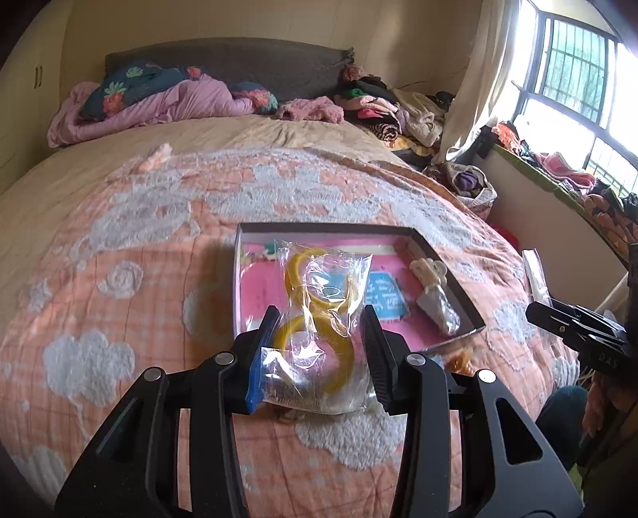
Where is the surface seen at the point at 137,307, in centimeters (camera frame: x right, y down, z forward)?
(-21.8, 6.4, 23.3)

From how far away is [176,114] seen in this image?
1024 mm

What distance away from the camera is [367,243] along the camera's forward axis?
0.404m

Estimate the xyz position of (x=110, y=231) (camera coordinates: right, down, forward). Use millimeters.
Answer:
(-366, -40, 315)

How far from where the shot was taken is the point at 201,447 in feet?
0.124

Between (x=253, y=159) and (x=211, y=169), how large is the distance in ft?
0.439

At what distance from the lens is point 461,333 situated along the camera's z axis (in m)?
0.281

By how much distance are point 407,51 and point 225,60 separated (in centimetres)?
165.2

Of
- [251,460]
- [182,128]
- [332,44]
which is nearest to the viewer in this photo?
[251,460]

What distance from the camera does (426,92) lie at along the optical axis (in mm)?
1767

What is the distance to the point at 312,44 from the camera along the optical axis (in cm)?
153.3

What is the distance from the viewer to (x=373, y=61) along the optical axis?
1.692m

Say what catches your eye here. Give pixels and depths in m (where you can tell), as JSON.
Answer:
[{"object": "bed", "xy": [120, 279], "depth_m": 0.254}, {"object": "open tray", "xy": [447, 271], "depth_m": 0.338}, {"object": "pale hair clip", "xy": [433, 295], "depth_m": 0.296}, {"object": "clear bag", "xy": [319, 331]}]

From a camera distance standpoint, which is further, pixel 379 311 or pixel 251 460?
pixel 379 311

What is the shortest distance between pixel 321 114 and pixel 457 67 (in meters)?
1.459

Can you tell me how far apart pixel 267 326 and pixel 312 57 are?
214.3cm

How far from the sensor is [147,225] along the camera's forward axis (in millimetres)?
343
